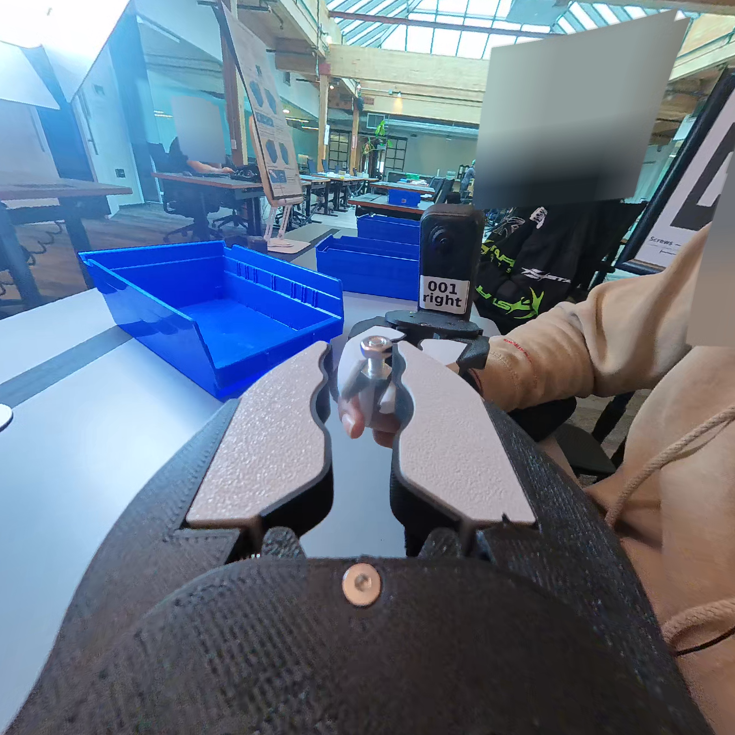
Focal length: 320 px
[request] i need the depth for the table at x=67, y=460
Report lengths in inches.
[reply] The depth is 10.5 inches.
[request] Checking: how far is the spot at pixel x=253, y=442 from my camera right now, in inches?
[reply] 3.1 inches.
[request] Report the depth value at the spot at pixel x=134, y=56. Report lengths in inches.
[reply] Estimated at 172.7 inches.
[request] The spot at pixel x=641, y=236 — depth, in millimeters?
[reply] I'd say 619 millimeters.
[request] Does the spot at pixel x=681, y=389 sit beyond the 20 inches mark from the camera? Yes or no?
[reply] No
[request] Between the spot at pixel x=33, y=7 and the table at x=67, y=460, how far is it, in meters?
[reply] Roughly 0.570 meters.
